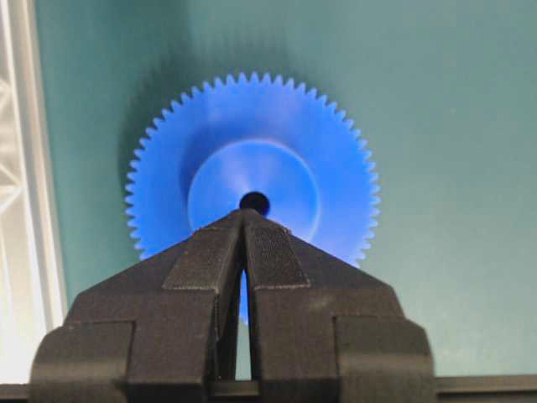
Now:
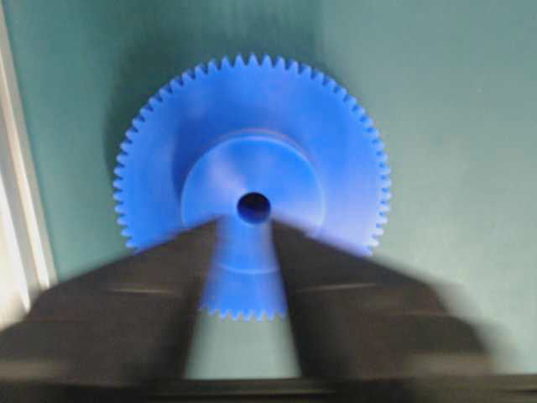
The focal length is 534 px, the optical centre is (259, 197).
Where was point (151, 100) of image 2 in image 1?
[163, 111]
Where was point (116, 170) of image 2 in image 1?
[129, 175]
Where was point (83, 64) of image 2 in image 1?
[103, 82]
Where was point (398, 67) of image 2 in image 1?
[381, 90]
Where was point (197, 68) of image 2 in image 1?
[205, 83]
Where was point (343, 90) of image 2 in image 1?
[334, 103]
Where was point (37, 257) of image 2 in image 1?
[48, 258]
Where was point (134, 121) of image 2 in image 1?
[147, 130]
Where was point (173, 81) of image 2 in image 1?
[183, 95]
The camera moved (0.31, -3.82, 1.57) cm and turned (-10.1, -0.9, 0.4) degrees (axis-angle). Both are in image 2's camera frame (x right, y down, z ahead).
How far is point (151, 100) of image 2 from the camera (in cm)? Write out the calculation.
Same point in image 1: (163, 111)
Lens distortion: small
Corrected for the turn = (163, 111) rotated by (10.1, 0.9, -0.4) degrees = (167, 12)
Parallax in y = 12 - 100 = -88 px
Pixels from centre = 12 - 197 = -185 px
Depth = (focal length * move down - pixels from centre * move ahead) / parallax = (534 * (-3.82) - (-185) * 1.57) / (-88) = (-2039.88 - (-290.45)) / (-88) = -1749.43 / (-88) = 19.9 cm
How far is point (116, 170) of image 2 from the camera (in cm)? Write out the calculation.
Same point in image 1: (129, 175)
Lens distortion: small
Corrected for the turn = (129, 175) rotated by (10.1, 0.9, -0.4) degrees = (135, 80)
Parallax in y = 80 - 170 = -90 px
Pixels from centre = 80 - 197 = -117 px
Depth = (focal length * move down - pixels from centre * move ahead) / parallax = (534 * (-3.82) - (-117) * 1.57) / (-90) = (-2039.88 - (-183.69)) / (-90) = -1856.19 / (-90) = 20.6 cm
